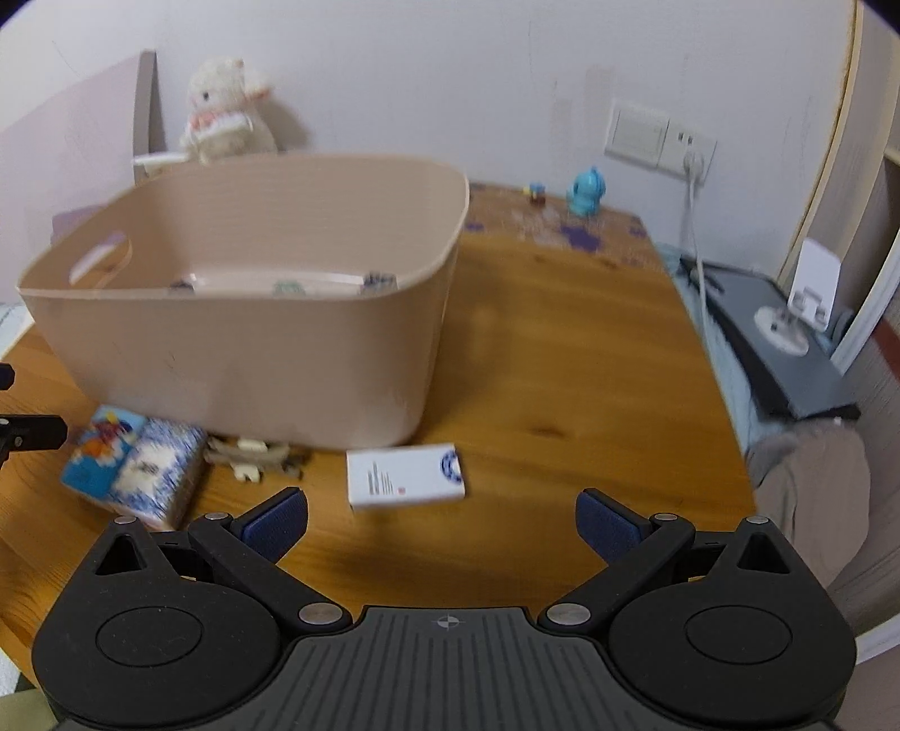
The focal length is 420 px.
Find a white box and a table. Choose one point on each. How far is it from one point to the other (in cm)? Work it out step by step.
White box: at (405, 475), depth: about 21.4 cm
Table: at (563, 349), depth: about 31.9 cm
Offset in the image plane: about 13.6 cm
Depth offset = 31.9 - 21.4 = 10.5 cm
Distance = sqrt(offset in the image plane^2 + depth offset^2) = sqrt(13.6^2 + 10.5^2) = 17.2 cm
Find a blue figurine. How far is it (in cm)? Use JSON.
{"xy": [585, 192], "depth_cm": 50.2}
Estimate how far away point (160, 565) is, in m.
0.061
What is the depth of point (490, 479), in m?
0.234
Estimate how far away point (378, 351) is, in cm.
16.9
